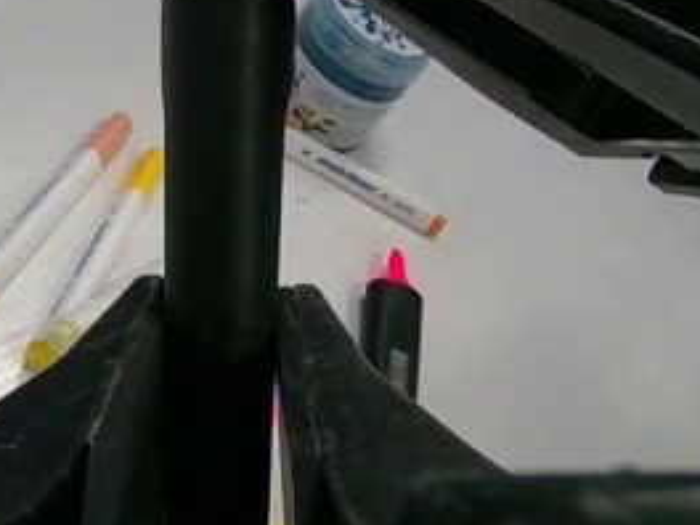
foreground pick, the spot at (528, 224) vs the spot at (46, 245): the spot at (46, 245)
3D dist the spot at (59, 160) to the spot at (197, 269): 31.9 centimeters
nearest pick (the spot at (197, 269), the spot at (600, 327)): the spot at (197, 269)
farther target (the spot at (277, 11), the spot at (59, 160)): the spot at (59, 160)
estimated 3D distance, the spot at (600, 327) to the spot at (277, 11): 45.8 centimeters
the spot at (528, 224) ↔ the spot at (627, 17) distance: 46.3 centimeters
